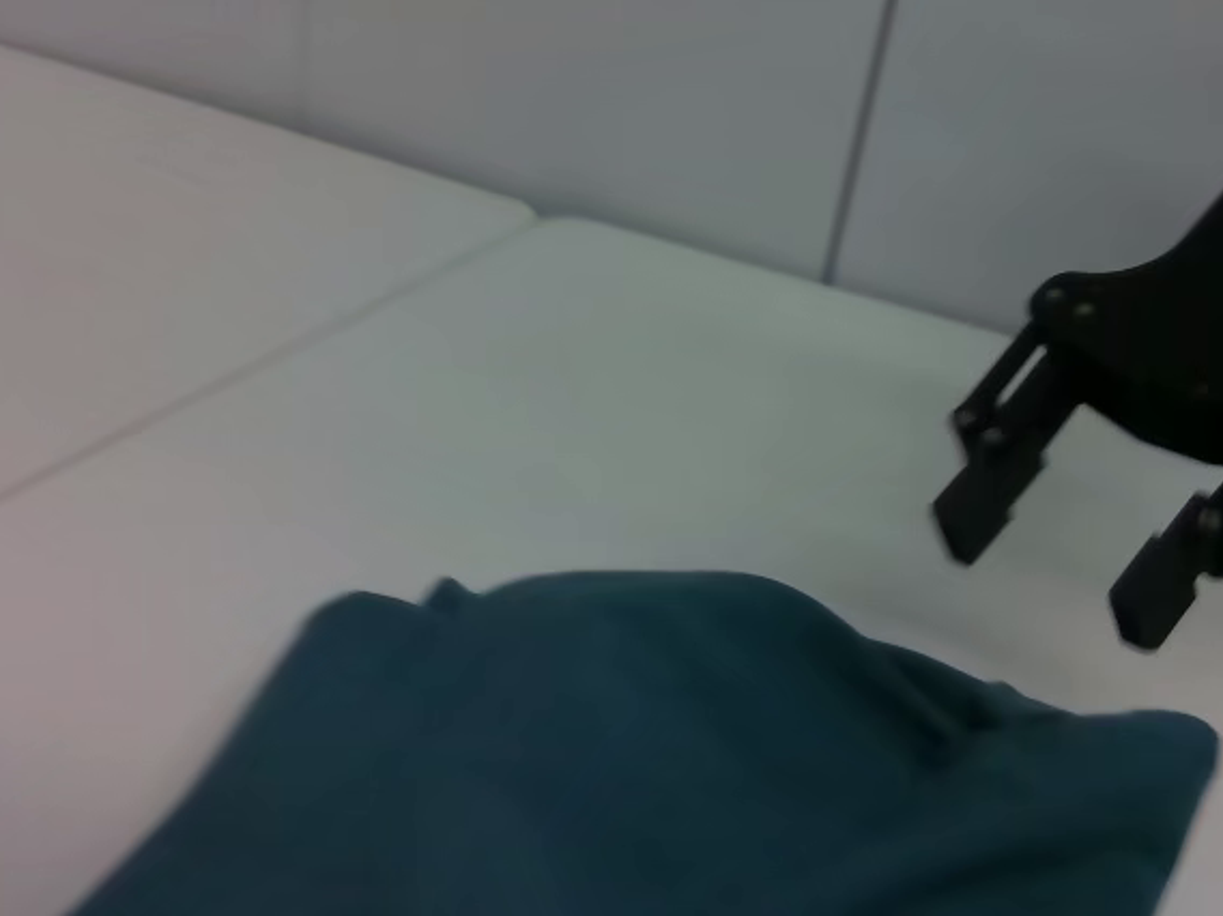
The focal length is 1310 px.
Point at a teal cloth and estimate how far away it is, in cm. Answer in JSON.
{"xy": [587, 742], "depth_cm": 39.6}
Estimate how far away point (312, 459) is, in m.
0.523
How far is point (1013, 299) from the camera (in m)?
0.738
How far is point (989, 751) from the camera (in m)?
0.401
